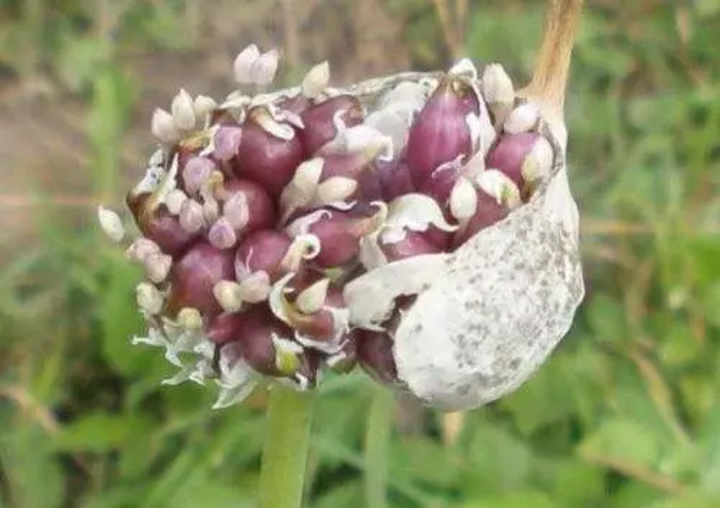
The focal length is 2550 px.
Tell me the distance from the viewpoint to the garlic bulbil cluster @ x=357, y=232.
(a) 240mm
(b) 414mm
a
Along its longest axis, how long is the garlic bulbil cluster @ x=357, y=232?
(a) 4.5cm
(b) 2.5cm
a
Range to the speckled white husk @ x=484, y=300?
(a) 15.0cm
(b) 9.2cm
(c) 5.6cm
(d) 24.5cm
d
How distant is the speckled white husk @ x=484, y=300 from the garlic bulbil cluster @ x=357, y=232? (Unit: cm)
1.5cm
